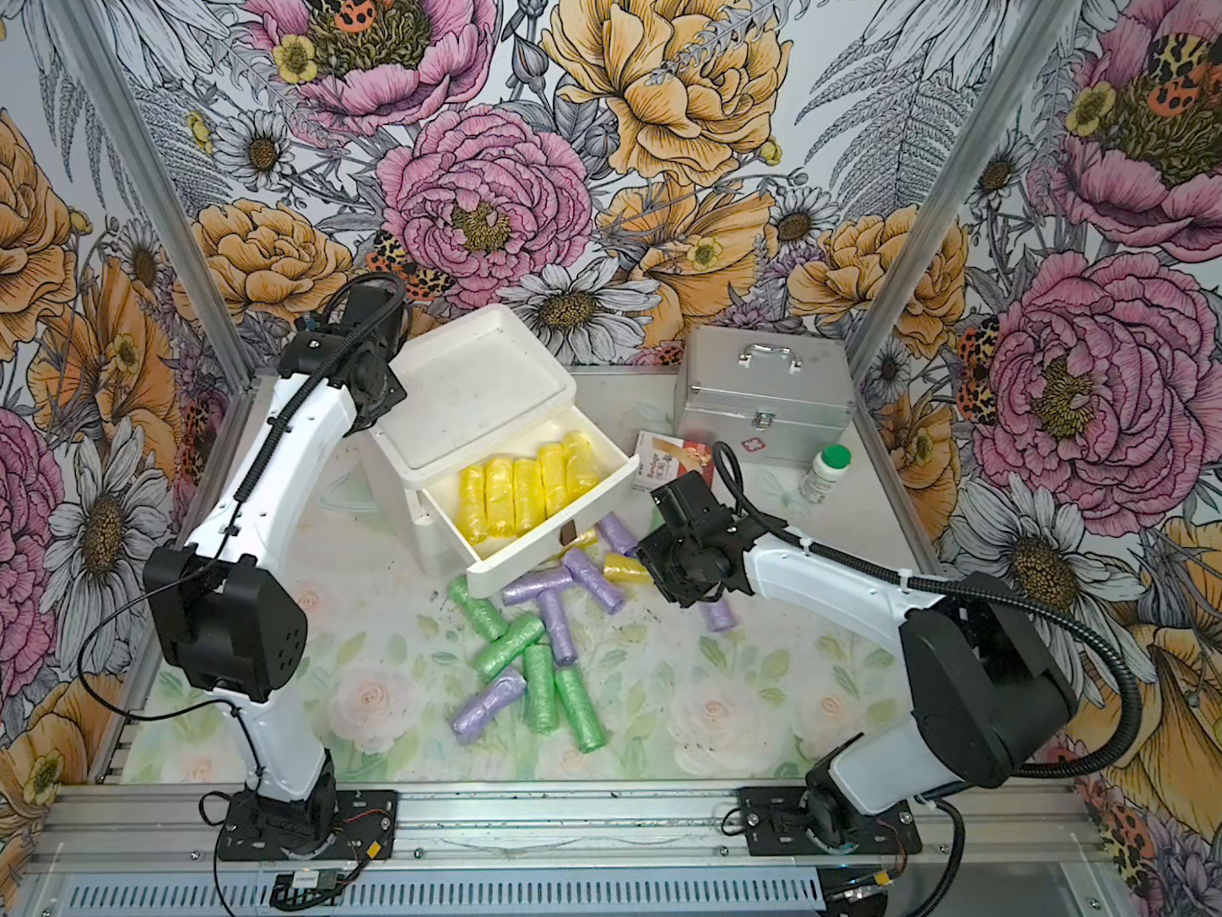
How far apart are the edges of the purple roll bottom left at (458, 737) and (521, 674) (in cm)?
10.7
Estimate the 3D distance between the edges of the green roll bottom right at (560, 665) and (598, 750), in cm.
10.9
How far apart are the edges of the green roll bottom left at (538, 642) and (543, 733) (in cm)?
11.2
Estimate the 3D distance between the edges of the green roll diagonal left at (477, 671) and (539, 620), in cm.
10.6
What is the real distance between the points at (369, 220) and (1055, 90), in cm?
94.9
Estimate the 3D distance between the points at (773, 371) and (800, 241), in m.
0.229
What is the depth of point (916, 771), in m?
0.544
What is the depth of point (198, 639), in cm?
49.7
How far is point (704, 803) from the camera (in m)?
0.786
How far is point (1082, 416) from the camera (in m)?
0.771
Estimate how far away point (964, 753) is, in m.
0.459
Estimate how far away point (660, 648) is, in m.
0.901
